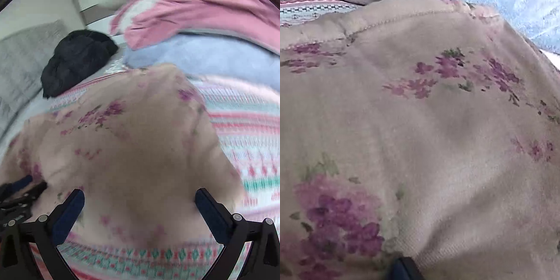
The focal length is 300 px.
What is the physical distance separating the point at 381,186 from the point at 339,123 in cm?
3.9

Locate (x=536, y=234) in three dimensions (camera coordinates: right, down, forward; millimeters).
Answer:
(61, 42, 137)

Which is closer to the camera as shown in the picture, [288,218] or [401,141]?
[288,218]

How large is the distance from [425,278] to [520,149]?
99mm

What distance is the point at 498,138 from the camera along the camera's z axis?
0.563 ft

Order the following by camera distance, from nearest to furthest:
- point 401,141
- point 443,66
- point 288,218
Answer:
point 288,218, point 401,141, point 443,66

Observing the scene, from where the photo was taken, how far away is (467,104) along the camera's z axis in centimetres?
18.0

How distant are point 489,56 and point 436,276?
18.6 cm

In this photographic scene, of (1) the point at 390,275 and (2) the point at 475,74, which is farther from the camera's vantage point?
(2) the point at 475,74

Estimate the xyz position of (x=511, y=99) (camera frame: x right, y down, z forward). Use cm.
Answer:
(6.8, -3.1, 20.8)

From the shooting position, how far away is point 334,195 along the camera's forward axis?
4.54 inches

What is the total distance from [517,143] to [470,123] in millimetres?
34

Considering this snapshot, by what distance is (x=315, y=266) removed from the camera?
10.0 centimetres

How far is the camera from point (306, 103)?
0.146 metres

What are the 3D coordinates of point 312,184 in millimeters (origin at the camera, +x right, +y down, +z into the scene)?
(-44, 18, 116)

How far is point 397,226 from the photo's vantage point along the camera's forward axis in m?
0.118

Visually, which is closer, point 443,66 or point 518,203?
point 518,203

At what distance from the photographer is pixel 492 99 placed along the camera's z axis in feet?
0.645

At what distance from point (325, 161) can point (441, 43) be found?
0.470ft

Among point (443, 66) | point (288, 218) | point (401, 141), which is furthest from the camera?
point (443, 66)

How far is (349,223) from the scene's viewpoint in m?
0.111

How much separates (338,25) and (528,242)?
7.73 inches

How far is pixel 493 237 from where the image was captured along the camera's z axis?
0.427 ft
